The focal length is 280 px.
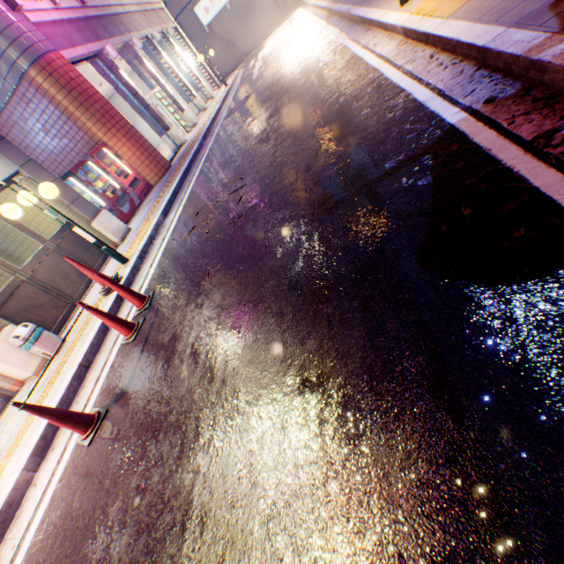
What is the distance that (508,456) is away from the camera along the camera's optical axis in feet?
3.84

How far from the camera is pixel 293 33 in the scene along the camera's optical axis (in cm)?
1562

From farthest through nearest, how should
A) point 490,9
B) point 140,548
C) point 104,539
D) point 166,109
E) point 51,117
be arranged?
point 166,109 > point 51,117 > point 490,9 > point 104,539 > point 140,548

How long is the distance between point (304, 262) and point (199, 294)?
1658 millimetres

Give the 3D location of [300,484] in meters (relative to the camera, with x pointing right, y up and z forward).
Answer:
(0.10, -1.14, 1.59)

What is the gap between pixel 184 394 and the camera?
8.81 ft

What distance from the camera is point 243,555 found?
1549mm

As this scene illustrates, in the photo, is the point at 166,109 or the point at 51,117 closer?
the point at 51,117

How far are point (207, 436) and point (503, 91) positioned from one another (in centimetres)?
385

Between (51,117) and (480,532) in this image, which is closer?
(480,532)

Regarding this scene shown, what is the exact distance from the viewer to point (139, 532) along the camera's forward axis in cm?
205

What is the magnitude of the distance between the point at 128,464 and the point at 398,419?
2481 mm

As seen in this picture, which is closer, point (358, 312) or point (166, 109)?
point (358, 312)

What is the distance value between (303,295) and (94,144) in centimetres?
1126

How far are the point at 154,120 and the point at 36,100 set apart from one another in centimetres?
447

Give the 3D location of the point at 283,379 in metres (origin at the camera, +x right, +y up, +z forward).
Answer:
(0.01, -0.72, 2.09)

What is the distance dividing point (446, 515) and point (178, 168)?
11.1 meters

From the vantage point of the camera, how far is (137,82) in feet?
69.4

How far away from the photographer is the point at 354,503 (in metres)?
1.39

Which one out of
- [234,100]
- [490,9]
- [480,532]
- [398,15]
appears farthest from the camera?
[234,100]

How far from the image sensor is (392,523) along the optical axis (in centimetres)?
126

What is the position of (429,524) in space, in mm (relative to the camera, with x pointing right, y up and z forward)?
(622, -1023, 1188)

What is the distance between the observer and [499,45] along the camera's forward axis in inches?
102
